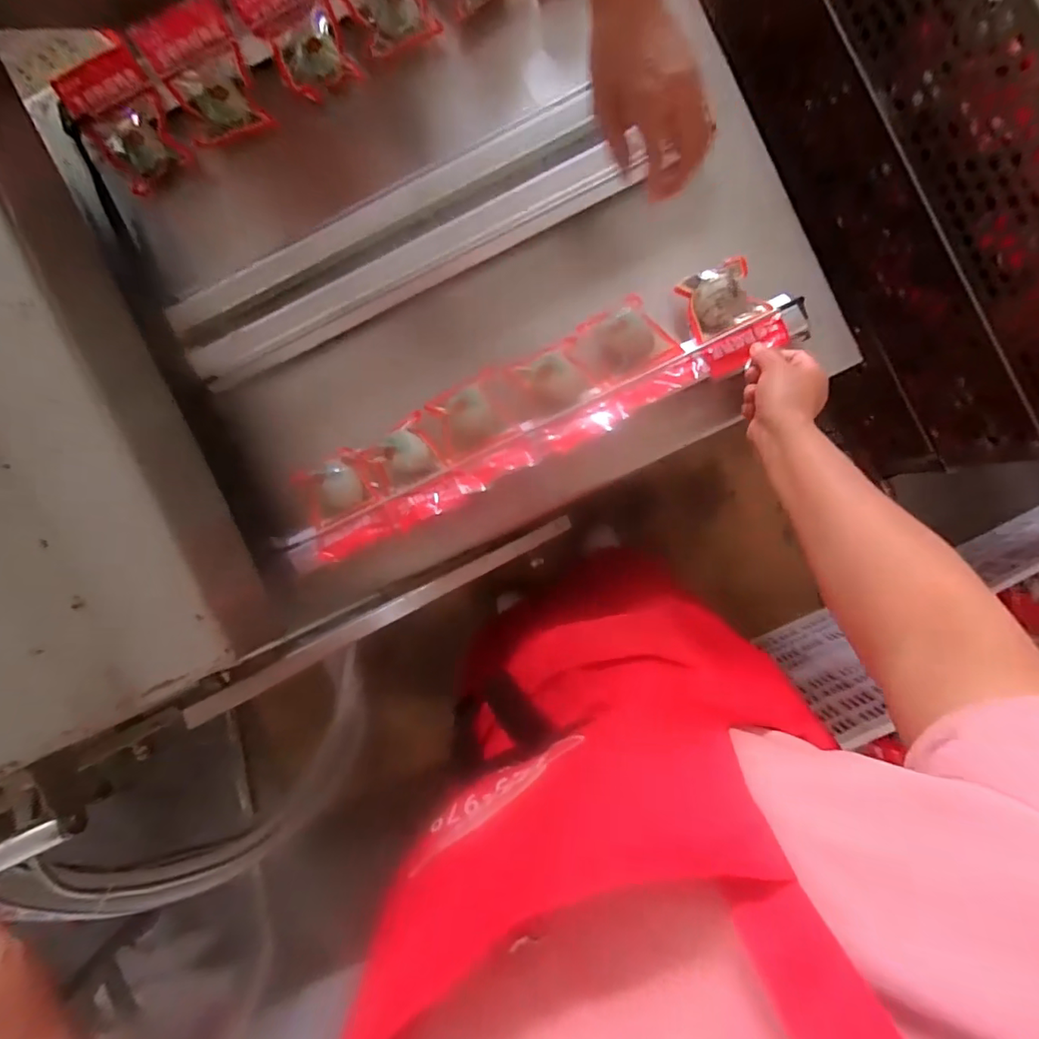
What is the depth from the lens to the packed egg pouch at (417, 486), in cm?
56.9
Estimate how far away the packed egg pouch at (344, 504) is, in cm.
57.0
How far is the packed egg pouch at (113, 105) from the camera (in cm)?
54.8
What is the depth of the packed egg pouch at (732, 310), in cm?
54.9
